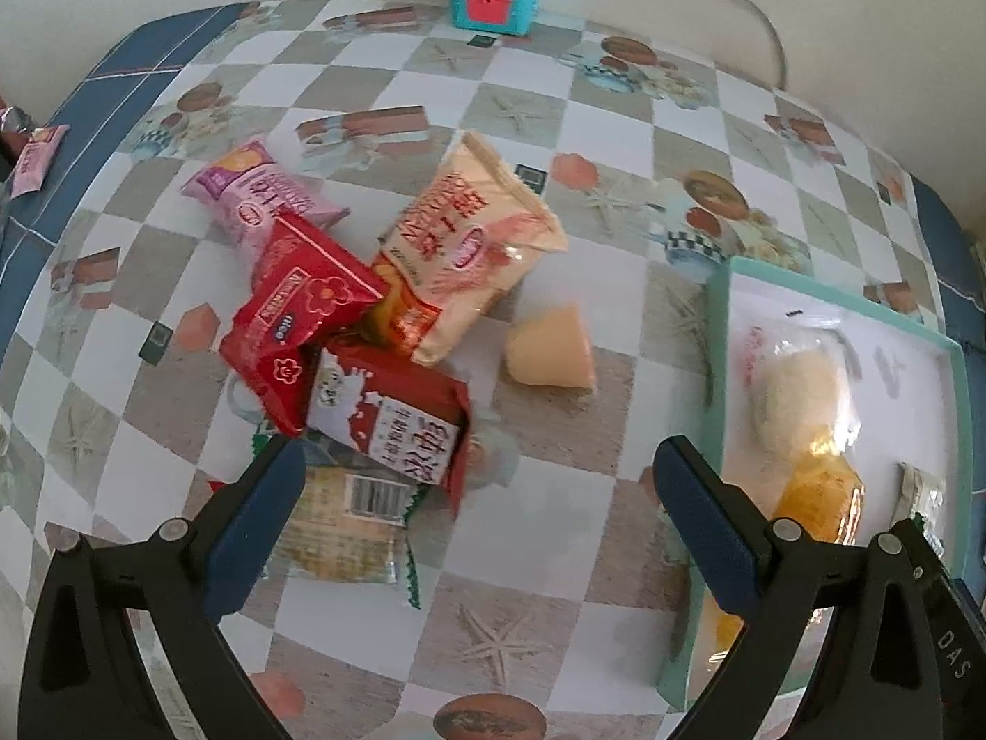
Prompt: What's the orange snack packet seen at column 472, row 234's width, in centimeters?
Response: Around 5.2 cm, I'd say.

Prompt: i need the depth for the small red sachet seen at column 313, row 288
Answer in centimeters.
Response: About 16.7 cm from the camera.

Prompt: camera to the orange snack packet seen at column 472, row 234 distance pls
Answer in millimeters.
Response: It's roughly 159 mm from the lens.

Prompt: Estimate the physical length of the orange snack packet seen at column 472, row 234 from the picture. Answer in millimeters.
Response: close to 88 mm

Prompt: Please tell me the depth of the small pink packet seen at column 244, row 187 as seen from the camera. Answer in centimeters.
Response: About 19.9 cm from the camera.

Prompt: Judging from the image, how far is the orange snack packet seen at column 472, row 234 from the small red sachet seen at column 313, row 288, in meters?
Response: Approximately 0.069 m.

